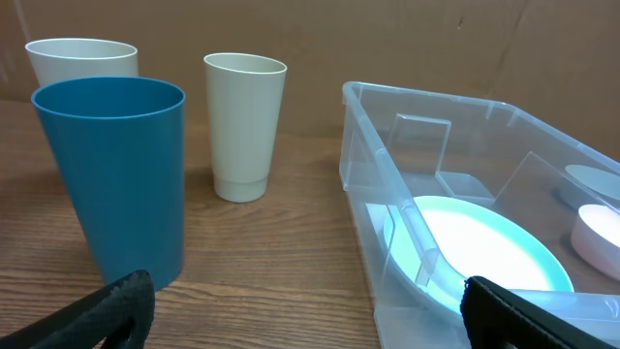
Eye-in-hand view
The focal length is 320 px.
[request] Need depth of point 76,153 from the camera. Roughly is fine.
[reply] About 7 in from the camera.
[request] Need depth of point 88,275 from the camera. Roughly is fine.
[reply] About 11 in from the camera.
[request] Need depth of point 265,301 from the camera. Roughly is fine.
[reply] About 11 in from the camera.
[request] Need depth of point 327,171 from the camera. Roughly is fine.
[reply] About 20 in from the camera.
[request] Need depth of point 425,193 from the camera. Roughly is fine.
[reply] About 19 in from the camera.
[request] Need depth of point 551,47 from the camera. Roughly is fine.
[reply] About 22 in from the camera.
